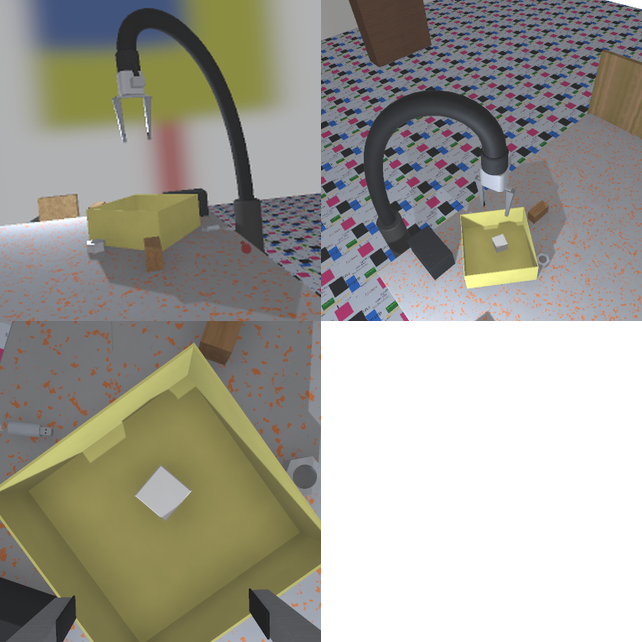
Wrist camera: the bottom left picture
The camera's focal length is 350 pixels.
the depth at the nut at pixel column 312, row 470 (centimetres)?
35.9 centimetres
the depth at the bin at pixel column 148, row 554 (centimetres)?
37.5 centimetres
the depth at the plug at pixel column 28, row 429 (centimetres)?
36.5 centimetres
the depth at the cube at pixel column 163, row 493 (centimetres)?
33.3 centimetres
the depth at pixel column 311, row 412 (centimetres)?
36.9 centimetres
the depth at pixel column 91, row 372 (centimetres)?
37.3 centimetres
